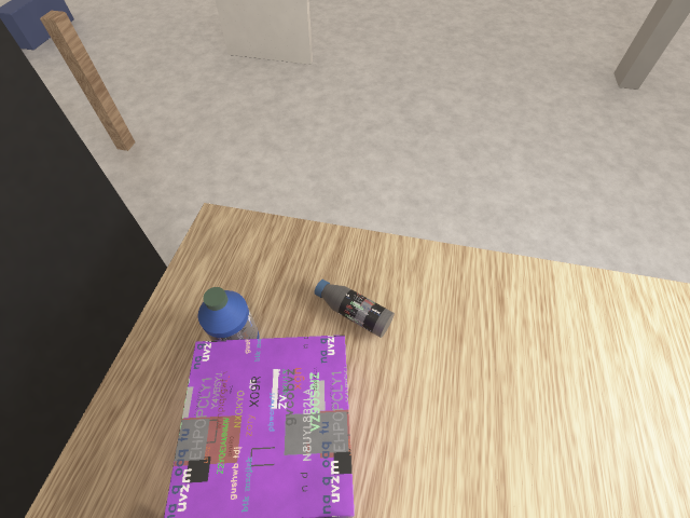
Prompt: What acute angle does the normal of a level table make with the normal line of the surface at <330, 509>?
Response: 1°.

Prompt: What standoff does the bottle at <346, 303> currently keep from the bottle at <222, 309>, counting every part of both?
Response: 110 mm.

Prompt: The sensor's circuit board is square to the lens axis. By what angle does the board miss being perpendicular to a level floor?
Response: 55°.

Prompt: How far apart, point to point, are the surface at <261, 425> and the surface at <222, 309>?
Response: 160 mm.

